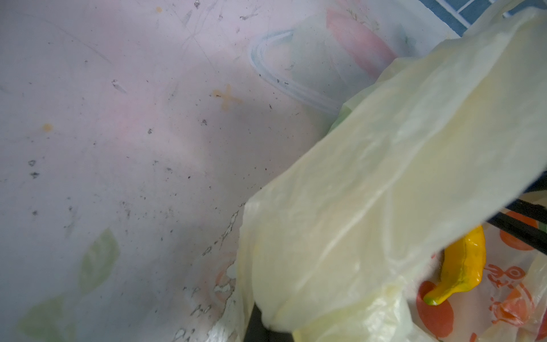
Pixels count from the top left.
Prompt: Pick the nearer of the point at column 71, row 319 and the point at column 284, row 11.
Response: The point at column 71, row 319, it seems.

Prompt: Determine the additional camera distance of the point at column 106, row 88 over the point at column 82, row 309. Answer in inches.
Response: 1.0 in, approximately.

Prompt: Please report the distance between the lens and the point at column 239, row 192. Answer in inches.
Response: 5.8 in or so.

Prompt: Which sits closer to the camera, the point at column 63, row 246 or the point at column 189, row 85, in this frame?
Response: The point at column 63, row 246 is closest.

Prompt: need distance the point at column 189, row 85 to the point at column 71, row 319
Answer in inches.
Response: I get 5.9 in.

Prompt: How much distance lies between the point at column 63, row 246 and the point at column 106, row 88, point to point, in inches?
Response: Roughly 3.7 in.

